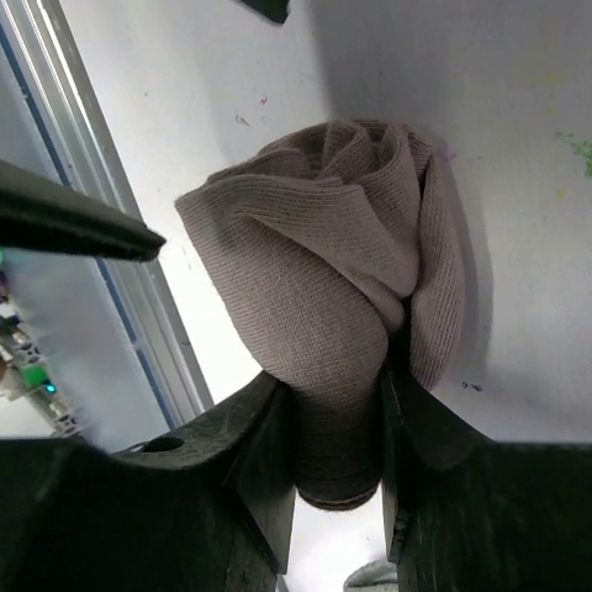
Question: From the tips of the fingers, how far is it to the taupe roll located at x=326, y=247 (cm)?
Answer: 5.8 cm

